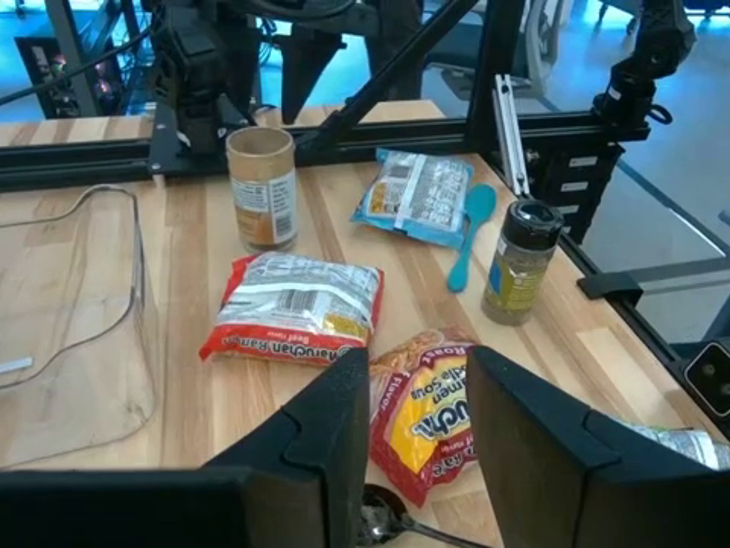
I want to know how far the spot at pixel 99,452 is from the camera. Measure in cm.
The spot at pixel 99,452 sits about 33.1 cm away.
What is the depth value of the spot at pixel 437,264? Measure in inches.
About 19.5 in from the camera.
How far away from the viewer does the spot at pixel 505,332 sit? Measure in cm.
About 42.8 cm.
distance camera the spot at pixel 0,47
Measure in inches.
The depth is 130.4 in.
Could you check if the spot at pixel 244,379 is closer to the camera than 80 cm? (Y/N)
Y
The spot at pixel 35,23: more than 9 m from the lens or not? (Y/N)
N
